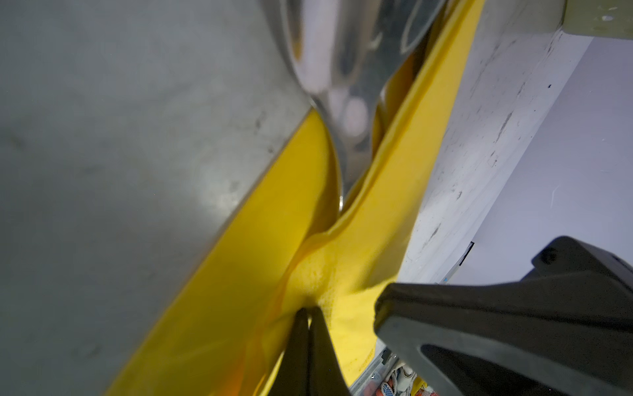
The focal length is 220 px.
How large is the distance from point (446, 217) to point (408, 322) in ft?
0.567

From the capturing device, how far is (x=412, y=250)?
181 mm

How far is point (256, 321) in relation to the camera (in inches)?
2.78

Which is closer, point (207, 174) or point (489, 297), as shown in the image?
point (207, 174)

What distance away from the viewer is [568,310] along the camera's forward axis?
68 millimetres

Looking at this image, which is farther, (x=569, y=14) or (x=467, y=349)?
(x=569, y=14)

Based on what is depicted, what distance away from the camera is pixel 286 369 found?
2.51 inches

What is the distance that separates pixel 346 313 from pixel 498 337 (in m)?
0.056

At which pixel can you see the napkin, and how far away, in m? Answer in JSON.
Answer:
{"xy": [240, 274], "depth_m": 0.059}

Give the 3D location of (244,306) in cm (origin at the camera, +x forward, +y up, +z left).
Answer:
(6.4, -3.0, 1.9)

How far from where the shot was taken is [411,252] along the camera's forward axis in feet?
0.598

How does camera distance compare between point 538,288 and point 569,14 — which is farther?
point 569,14

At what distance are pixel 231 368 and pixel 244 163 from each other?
65 mm

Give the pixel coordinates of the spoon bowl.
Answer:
(342, 68)

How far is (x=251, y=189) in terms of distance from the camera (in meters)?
0.051

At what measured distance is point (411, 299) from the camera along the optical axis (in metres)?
0.078

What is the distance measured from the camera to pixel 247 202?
0.170 feet

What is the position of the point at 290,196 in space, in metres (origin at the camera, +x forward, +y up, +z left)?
(0.058, 0.000, 0.005)

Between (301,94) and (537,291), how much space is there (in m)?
0.097
